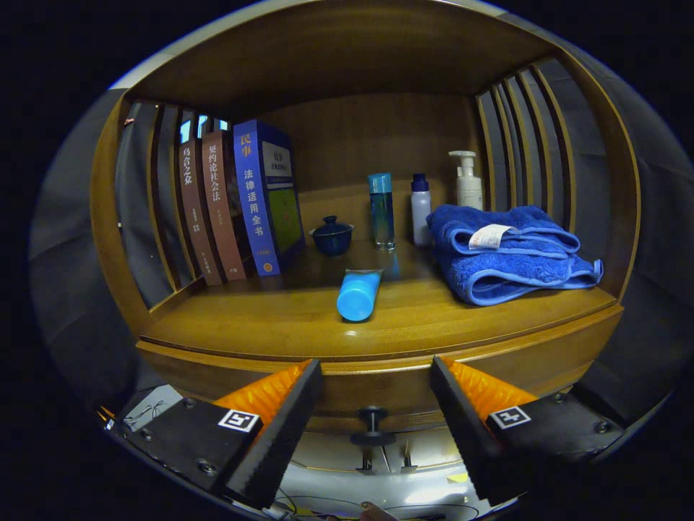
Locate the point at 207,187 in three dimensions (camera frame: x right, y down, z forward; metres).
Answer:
(-0.217, -0.128, 0.304)

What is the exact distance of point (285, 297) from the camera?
0.883ft

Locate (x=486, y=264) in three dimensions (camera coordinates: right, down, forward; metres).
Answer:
(0.111, 0.003, 0.167)

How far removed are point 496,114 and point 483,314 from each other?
48.0 centimetres

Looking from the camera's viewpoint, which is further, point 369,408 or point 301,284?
point 301,284

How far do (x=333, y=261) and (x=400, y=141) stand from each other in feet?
1.029

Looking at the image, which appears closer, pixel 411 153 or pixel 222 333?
pixel 222 333

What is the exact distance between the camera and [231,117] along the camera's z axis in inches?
15.89

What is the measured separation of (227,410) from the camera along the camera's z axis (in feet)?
0.218

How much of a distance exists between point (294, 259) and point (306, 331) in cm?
23.6

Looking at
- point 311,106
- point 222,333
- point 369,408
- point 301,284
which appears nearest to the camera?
point 369,408

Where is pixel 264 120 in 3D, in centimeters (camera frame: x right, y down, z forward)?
(-19.8, -36.3, 42.6)

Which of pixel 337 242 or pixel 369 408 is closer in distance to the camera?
pixel 369 408

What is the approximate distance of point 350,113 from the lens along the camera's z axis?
410 mm

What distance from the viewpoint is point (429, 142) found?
415mm

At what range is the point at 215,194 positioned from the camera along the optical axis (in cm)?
30.8

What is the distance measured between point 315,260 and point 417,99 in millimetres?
449

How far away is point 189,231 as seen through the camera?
0.321 m

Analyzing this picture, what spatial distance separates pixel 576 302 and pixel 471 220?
0.151m

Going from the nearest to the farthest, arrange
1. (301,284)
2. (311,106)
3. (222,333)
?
(222,333), (301,284), (311,106)

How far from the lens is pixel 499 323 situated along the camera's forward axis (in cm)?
14.9

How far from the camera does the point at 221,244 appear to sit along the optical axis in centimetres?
33.6

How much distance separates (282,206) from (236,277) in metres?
0.154
